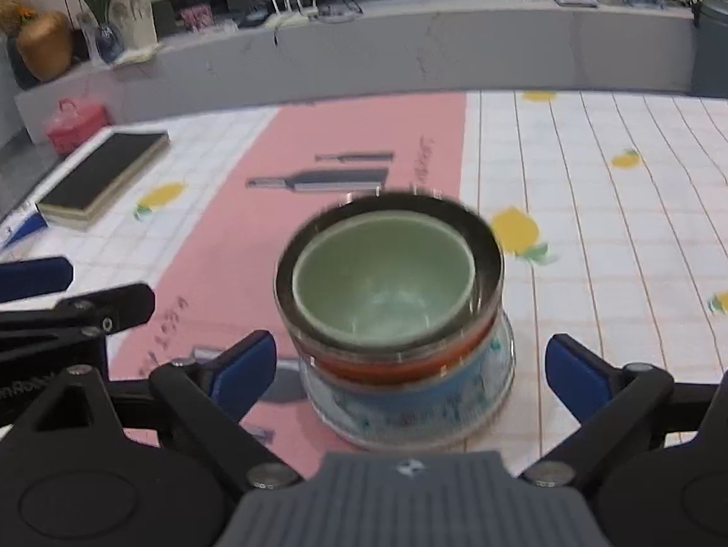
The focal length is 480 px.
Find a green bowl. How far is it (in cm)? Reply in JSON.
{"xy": [382, 280], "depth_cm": 28.8}
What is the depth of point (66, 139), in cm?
171.0
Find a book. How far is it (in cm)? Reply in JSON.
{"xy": [97, 180], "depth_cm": 58.9}
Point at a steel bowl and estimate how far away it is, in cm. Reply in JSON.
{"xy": [425, 357], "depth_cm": 22.3}
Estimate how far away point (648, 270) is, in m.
0.389
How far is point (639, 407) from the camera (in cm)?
7.3
